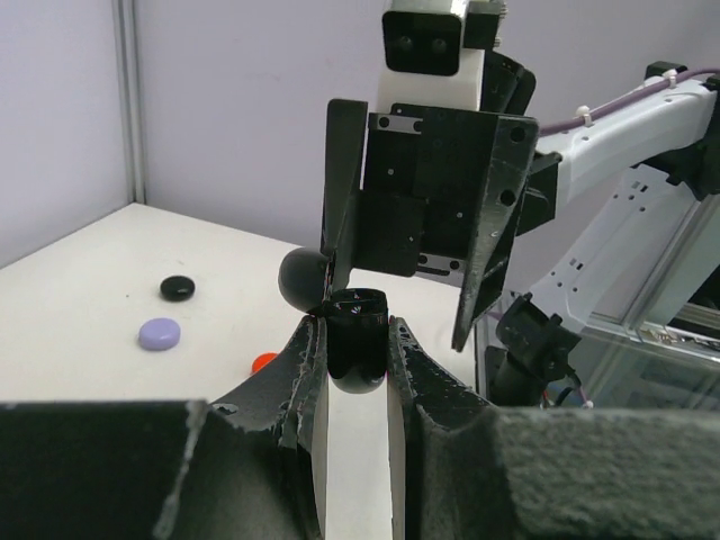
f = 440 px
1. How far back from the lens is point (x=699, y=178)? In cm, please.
43.4 centimeters
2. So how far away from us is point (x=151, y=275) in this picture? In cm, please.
68.7 centimeters
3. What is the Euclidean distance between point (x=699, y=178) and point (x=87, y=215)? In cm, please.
91.7 centimeters
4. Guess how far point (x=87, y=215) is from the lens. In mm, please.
803 millimeters
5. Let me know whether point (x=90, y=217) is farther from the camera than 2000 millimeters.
no
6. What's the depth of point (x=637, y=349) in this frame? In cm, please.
78.4 centimeters
